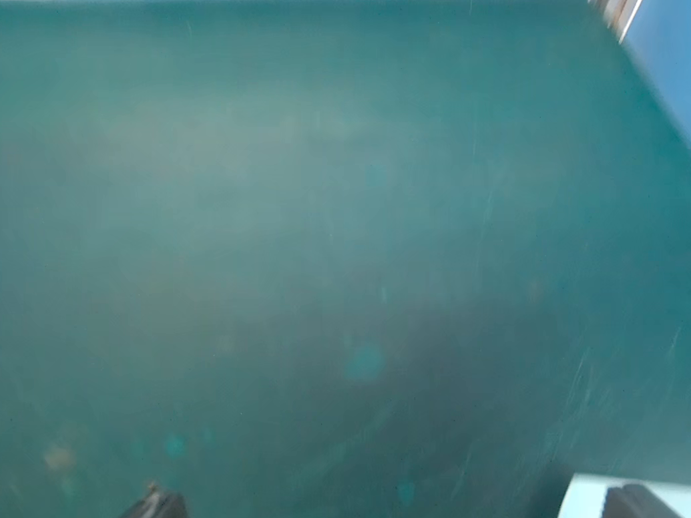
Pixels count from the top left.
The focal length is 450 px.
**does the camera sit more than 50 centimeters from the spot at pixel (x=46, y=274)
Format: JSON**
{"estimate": false}

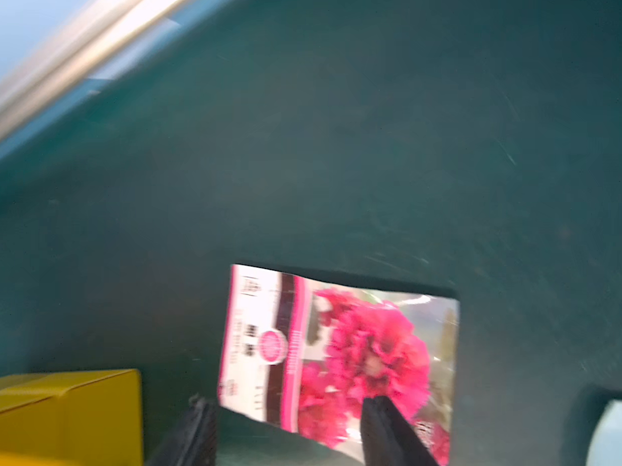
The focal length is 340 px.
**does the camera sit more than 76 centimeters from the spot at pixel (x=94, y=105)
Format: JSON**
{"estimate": false}

